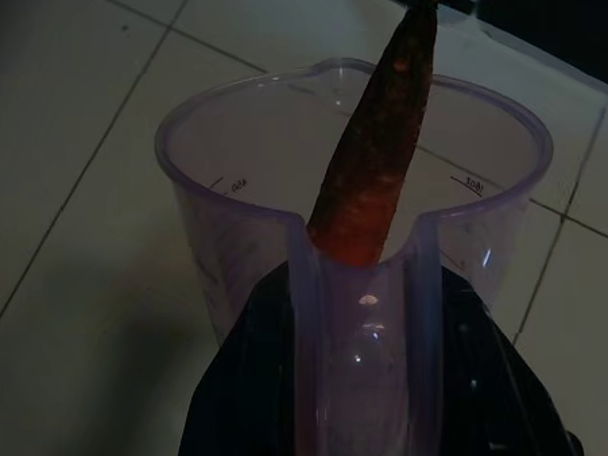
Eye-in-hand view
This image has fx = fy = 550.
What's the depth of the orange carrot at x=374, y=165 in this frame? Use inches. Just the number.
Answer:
4.3
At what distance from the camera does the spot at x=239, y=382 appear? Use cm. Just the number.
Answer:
7.2
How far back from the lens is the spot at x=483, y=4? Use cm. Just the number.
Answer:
70.5
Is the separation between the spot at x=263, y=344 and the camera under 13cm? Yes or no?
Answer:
Yes
